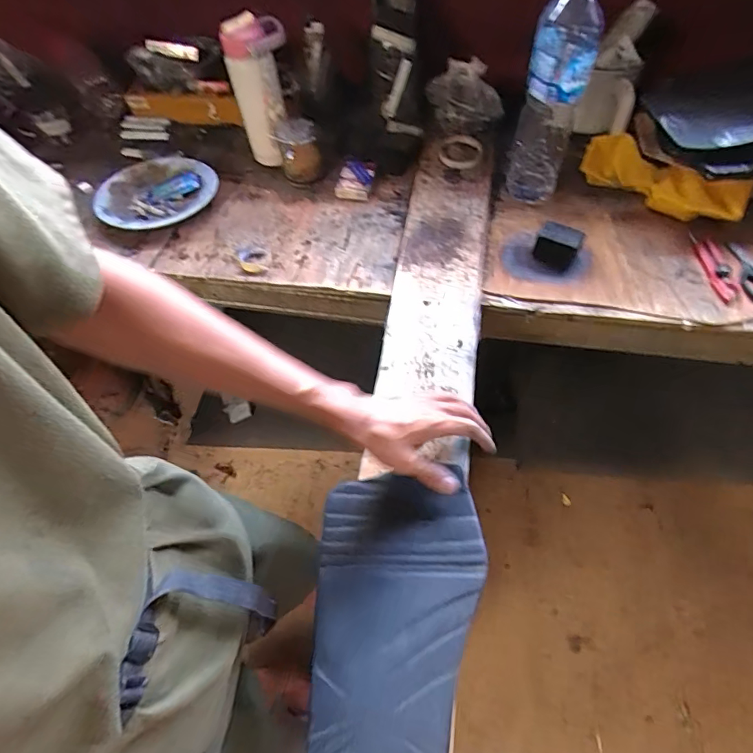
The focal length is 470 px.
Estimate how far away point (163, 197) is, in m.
0.801
